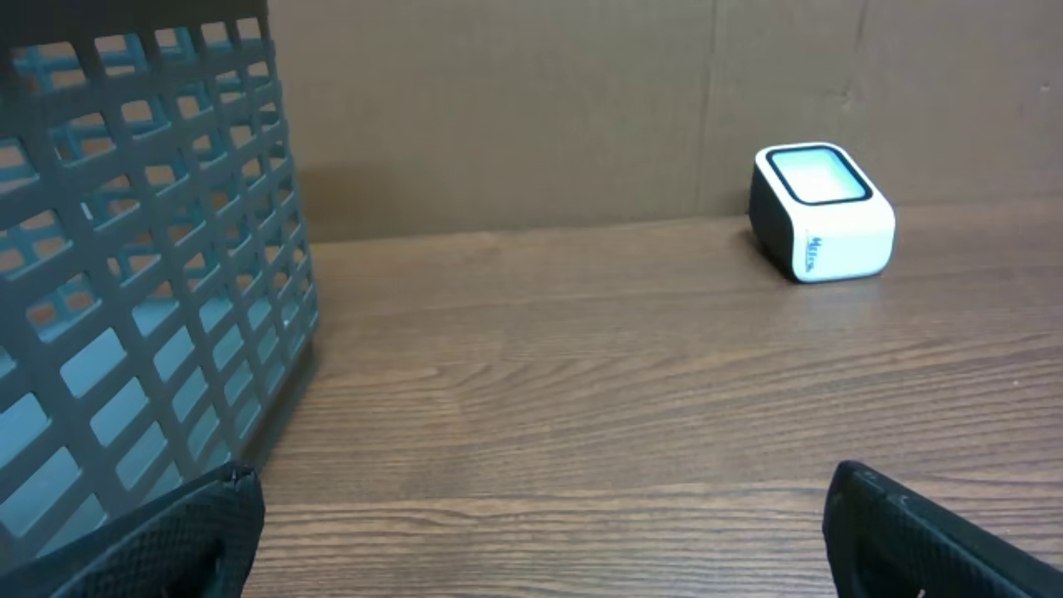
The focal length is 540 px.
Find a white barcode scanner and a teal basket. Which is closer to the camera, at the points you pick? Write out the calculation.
White barcode scanner: at (821, 213), depth ≈ 45.0 cm
Teal basket: at (186, 308), depth ≈ 24.3 cm
Compare the depths: 24.3 < 45.0
Answer: teal basket
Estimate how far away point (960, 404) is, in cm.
33.2
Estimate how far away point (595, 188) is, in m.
0.61
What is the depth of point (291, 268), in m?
0.36
